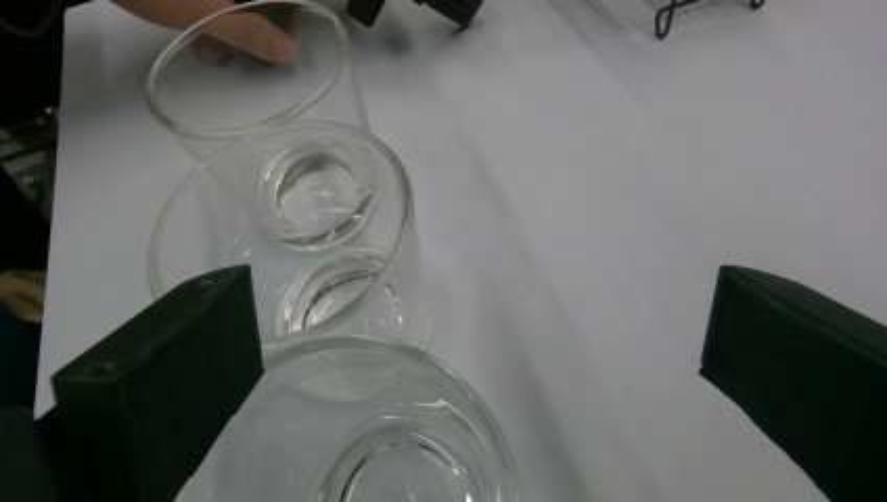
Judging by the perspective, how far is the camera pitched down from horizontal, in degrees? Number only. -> 60
